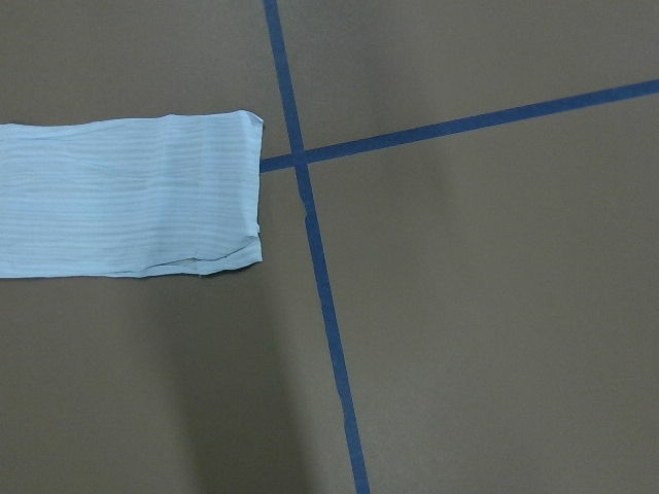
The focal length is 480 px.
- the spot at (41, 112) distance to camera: 0.369 meters
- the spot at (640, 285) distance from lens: 0.349 meters
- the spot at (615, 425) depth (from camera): 0.348 meters
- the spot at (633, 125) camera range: 0.351 meters
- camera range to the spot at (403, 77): 0.358 meters
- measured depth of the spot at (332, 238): 0.359 meters
